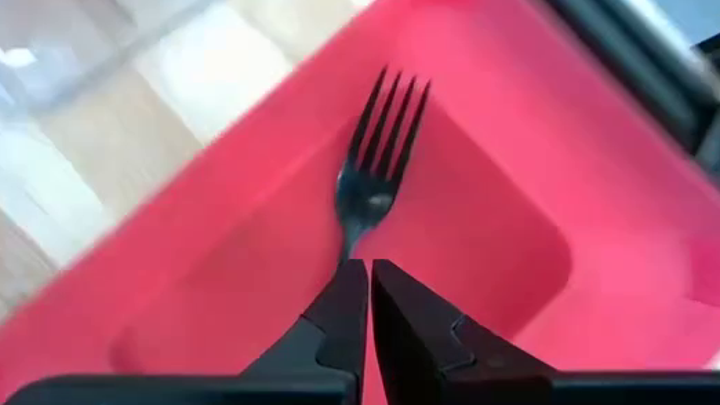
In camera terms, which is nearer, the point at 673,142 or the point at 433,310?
the point at 433,310

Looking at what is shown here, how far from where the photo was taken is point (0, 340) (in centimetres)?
16.4

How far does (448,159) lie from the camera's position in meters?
0.19

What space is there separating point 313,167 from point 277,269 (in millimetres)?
44

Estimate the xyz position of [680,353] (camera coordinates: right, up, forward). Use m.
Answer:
(0.127, -0.060, 0.184)

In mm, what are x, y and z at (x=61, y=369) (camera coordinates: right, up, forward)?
(-116, -65, 165)

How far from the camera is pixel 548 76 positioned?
0.19 metres

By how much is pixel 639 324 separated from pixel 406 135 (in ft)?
0.40

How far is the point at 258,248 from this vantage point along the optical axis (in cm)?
18.0

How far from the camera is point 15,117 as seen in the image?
176mm

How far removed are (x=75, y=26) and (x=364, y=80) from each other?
125 millimetres

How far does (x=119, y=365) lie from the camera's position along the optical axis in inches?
6.62

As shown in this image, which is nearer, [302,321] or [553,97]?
[302,321]

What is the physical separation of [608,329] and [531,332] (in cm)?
3.2

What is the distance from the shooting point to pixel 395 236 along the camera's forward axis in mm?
186

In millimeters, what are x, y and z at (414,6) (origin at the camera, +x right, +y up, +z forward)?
(23, 85, 197)

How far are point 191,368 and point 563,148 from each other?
0.18m

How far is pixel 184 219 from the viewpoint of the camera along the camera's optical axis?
0.583 feet

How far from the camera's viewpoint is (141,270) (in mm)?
173

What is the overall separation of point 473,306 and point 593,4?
0.13m
